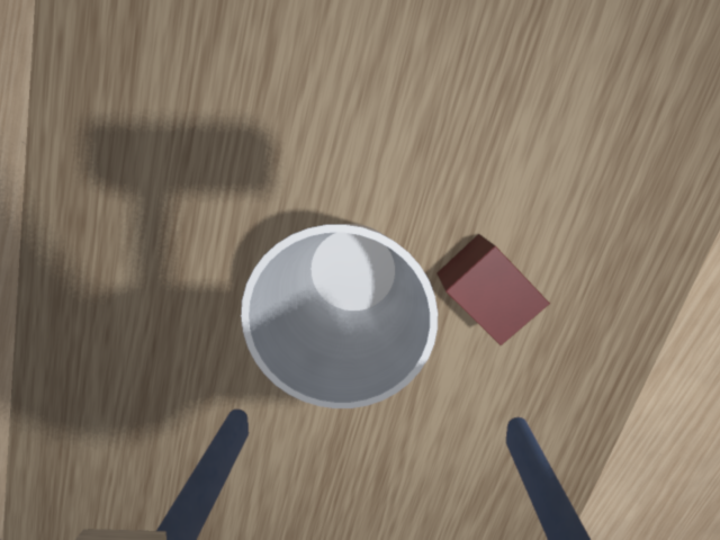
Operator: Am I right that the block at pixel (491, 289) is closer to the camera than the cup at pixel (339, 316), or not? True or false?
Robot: True
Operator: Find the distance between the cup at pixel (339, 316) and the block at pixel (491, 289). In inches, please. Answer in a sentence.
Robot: The block at pixel (491, 289) lies at a distance from the cup at pixel (339, 316) of about 3.6 inches.
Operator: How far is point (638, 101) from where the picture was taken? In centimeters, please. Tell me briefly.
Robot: Point (638, 101) appears at a camera distance of 23.1 centimeters.
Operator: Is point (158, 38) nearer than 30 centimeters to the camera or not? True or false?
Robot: True
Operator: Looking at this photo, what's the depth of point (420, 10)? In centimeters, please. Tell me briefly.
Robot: Point (420, 10) appears at a camera distance of 22.6 centimeters.
